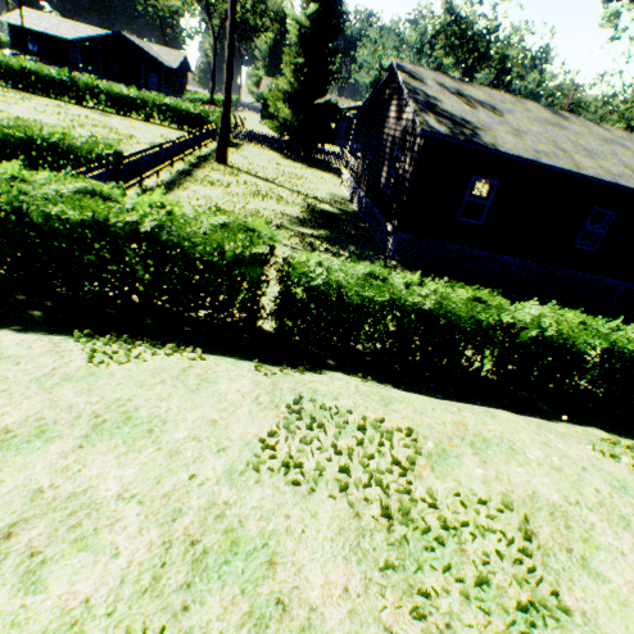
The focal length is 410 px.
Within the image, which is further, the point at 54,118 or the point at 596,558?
the point at 54,118

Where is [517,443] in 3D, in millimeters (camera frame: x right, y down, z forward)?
(2451, 1541, 4842)

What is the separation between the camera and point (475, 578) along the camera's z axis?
2.95 meters

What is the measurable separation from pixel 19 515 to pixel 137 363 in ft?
9.38

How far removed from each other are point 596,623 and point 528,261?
1490 cm

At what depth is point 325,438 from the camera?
4.38 metres

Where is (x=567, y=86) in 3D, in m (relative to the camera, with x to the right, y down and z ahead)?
(40.30, -36.82, 64.10)

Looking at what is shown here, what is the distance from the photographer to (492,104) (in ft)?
51.8

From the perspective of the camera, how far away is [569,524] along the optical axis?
355cm

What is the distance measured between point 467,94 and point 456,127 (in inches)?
173

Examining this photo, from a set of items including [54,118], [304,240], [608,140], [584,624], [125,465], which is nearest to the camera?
[584,624]

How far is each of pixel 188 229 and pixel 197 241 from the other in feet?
0.94

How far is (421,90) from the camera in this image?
14.6m

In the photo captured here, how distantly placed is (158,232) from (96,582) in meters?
5.36

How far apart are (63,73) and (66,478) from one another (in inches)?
1596

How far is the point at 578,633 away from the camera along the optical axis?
263 cm

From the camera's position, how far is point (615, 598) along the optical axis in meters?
2.92

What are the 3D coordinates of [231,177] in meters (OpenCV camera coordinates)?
(-4.46, -7.37, 22.18)

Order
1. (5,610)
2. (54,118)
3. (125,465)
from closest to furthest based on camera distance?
(5,610) < (125,465) < (54,118)

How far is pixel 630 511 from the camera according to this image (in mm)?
3800

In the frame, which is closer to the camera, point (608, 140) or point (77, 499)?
point (77, 499)

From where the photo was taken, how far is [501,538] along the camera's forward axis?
10.7 ft
